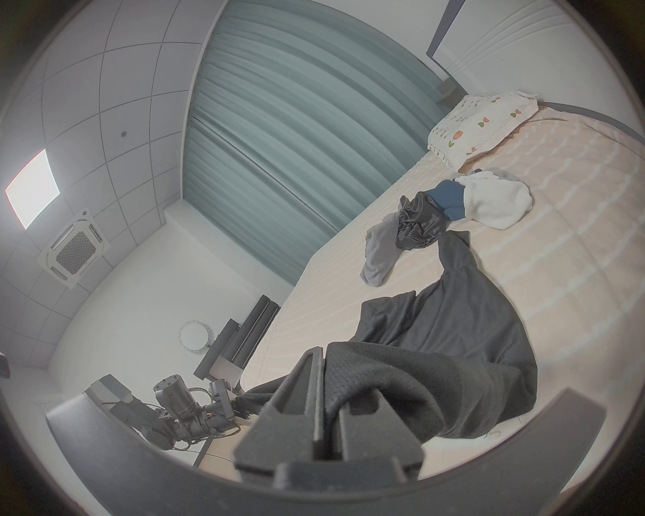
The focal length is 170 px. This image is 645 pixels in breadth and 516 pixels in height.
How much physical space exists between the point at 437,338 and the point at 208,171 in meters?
2.90

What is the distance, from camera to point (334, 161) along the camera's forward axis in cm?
147.6

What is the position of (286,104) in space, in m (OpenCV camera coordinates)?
(-0.320, -1.392, 1.236)

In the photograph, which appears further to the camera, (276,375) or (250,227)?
(250,227)

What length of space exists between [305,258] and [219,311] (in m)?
1.75

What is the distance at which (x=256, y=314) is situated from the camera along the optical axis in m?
2.65

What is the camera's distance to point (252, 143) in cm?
160.0

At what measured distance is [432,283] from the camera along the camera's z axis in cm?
35.3

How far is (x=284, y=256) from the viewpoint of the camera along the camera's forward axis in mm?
2687

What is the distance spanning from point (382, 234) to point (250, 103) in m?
1.89

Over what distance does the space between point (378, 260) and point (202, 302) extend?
306.0cm

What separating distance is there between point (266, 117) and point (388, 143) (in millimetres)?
1179

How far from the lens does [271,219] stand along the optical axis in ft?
7.36

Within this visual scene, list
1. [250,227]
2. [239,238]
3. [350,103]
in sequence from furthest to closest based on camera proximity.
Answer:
[239,238] → [250,227] → [350,103]

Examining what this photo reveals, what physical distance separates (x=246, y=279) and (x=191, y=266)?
1081 mm

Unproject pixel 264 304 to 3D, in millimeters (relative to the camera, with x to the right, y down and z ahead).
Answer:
(-961, 768, 2809)

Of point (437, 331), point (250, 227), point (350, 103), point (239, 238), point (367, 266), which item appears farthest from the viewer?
point (239, 238)

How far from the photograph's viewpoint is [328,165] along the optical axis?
1.52 m

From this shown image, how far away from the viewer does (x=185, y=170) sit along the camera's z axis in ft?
7.23

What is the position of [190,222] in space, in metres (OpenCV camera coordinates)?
(-2.340, -0.648, 2.609)

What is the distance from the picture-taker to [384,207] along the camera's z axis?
100.6 centimetres

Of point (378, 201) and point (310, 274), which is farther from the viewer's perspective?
point (310, 274)

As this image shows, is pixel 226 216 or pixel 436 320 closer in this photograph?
pixel 436 320
